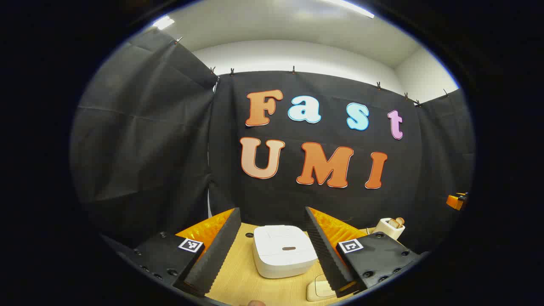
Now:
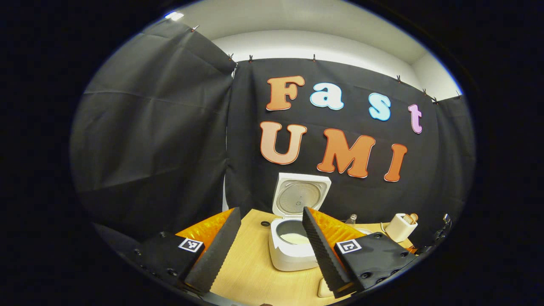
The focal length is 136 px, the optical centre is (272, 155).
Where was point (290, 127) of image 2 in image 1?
[268, 143]
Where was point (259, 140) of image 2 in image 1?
[240, 156]
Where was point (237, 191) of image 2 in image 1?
[221, 204]
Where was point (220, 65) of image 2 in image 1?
[202, 79]
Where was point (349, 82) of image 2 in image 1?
[328, 93]
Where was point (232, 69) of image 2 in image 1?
[214, 83]
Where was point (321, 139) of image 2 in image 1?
[299, 153]
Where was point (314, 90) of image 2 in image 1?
[292, 104]
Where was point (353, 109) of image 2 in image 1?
[331, 121]
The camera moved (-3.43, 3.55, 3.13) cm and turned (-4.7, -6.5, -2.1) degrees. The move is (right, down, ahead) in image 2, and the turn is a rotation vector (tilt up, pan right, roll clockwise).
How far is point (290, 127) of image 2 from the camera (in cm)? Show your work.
Match in image 1: (268, 143)
Lens distortion: small
With the camera's turn undone = (268, 143) rotated by (4.7, 6.5, 2.1) degrees = (284, 132)
Parallax in x = 284 − 290 = -6 px, too small to triangulate
Estimated depth ≈ 90.1 cm
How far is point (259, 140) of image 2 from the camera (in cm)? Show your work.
Match in image 1: (240, 156)
Lens distortion: small
With the camera's turn undone = (240, 156) rotated by (4.7, 6.5, 2.1) degrees = (256, 144)
Parallax in y = 144 − 140 = 4 px, too small to triangulate
Estimated depth ≈ 100.1 cm
